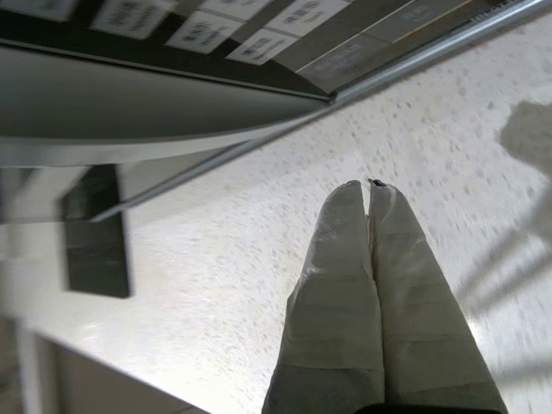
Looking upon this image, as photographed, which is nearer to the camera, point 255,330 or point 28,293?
point 255,330

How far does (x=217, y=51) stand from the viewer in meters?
0.146

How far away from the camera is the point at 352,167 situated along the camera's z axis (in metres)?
0.222

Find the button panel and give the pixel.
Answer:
(212, 21)

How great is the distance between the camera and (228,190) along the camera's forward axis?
32.2 cm

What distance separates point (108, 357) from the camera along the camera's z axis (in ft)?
1.958

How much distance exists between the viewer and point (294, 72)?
0.556 ft

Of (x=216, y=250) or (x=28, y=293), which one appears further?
(x=28, y=293)

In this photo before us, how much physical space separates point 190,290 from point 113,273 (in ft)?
0.678

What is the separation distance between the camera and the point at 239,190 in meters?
0.311

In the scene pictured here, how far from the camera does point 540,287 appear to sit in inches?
5.92

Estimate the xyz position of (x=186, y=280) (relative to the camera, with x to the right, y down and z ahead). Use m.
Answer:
(-0.078, 0.065, 0.389)

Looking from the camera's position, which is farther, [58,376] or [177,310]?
[58,376]

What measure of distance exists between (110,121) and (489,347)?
0.538 ft

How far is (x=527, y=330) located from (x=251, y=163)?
19.6cm

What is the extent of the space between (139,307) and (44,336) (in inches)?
25.28

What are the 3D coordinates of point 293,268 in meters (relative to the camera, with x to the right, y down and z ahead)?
(0.011, 0.038, 0.268)

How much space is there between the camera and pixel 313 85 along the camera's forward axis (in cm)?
18.4
